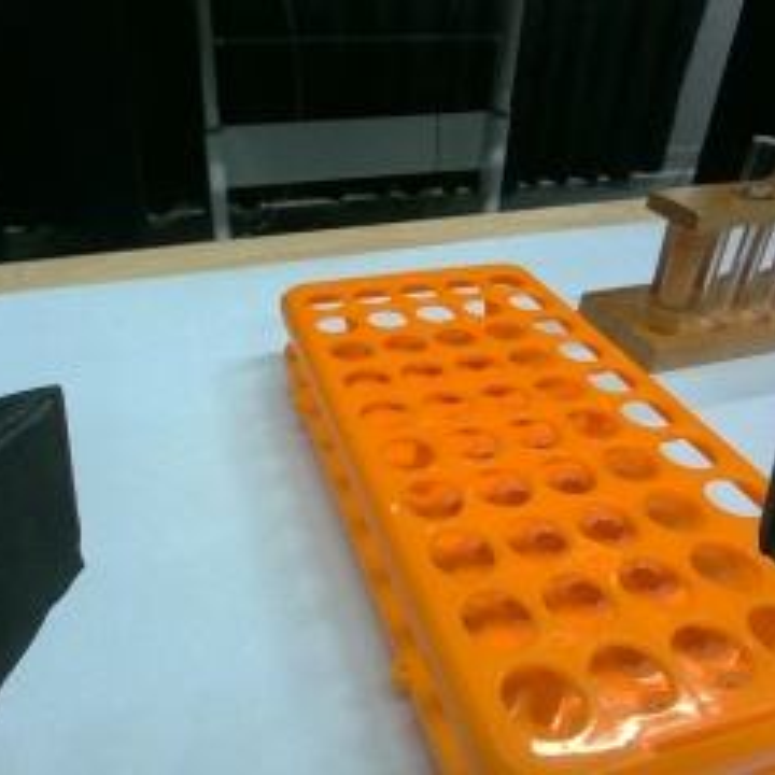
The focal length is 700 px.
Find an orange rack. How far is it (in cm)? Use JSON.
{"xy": [611, 647], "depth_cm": 16.9}
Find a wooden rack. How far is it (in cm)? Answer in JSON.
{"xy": [644, 314], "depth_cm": 38.4}
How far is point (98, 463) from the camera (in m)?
0.295
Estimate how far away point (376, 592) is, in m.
0.219
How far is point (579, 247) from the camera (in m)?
0.501
